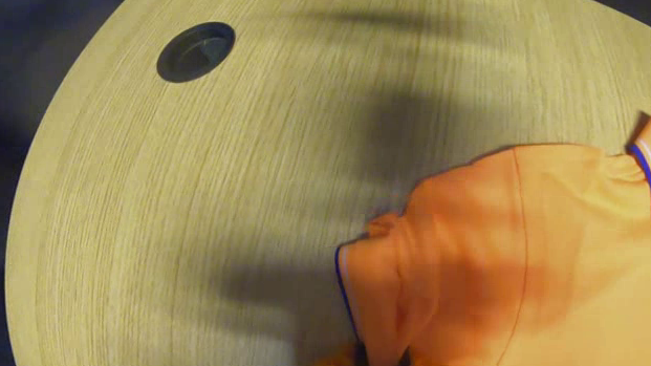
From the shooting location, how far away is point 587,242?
123 millimetres

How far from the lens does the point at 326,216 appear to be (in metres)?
0.148

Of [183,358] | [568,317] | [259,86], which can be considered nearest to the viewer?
[568,317]

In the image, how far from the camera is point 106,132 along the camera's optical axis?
0.602 ft

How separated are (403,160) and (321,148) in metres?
0.039

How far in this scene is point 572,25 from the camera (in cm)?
15.9

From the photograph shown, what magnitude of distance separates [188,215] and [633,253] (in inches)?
9.18

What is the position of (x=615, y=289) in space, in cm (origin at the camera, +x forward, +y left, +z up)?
(11.3, -14.5, -5.9)

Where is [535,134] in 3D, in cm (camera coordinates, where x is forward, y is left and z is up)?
(14.4, -10.4, 3.0)

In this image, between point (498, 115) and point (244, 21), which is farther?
point (244, 21)

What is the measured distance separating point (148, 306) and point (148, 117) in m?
0.121

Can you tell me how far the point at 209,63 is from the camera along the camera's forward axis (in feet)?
0.611

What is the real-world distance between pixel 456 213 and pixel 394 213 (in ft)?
0.090

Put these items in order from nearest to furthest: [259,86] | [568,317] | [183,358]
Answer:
[568,317] < [183,358] < [259,86]

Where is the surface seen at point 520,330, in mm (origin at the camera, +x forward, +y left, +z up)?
(117, -85, -75)

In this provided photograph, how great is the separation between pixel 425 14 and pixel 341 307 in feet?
0.623

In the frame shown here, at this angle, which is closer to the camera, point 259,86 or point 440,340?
point 440,340

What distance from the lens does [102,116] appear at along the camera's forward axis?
0.617ft

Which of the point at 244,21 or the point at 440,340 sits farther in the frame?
the point at 244,21

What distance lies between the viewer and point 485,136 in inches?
5.80

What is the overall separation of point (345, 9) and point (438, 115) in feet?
0.325

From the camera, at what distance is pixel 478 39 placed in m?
0.164

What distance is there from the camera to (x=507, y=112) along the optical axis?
0.489 feet
